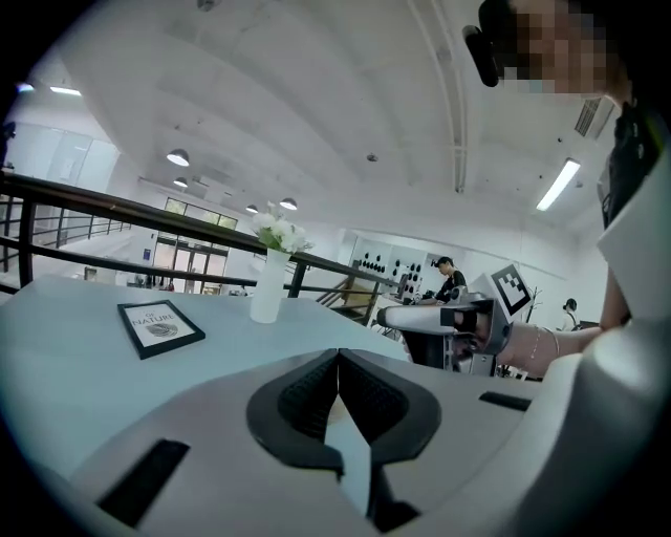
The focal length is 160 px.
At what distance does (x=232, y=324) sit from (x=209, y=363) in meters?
0.175

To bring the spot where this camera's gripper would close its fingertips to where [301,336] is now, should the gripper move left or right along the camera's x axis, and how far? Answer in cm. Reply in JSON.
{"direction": "left", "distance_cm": 11.5}

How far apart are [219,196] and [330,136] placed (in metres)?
4.146

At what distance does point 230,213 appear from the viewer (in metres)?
4.935

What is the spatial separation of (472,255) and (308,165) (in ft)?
14.590

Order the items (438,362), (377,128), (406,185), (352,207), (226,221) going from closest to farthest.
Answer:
(438,362), (377,128), (406,185), (352,207), (226,221)

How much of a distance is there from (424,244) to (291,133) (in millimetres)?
4249

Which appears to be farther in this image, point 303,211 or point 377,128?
point 303,211

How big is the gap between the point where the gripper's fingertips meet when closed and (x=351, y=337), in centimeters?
52.3

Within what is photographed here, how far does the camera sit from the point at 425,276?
14.201 ft

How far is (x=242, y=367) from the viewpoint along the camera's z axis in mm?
258

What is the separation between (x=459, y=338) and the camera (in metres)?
0.157

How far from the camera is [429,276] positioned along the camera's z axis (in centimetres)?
424.7

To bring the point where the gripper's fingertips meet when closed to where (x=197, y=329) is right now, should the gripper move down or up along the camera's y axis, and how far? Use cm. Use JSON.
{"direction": "down", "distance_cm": 8.8}

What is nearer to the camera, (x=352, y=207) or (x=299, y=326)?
(x=299, y=326)

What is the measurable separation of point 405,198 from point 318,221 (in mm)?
2685

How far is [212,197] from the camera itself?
4298 mm

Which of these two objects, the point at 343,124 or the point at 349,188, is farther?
the point at 349,188

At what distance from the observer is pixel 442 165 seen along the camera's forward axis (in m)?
2.421

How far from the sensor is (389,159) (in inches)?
114.51

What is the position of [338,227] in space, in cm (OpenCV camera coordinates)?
(8.9, -126.9, 469.6)

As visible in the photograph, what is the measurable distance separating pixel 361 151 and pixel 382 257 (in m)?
3.447

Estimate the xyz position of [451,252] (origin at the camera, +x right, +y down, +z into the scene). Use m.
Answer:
(2.839, -0.407, 3.354)

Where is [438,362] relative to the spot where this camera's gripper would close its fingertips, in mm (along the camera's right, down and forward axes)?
(126, 68, 56)

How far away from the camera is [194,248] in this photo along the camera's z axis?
4.168 metres

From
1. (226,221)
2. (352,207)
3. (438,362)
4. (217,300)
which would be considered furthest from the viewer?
(226,221)

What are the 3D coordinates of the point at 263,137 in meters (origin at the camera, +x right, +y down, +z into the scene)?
(-1.668, -3.064, 2.883)
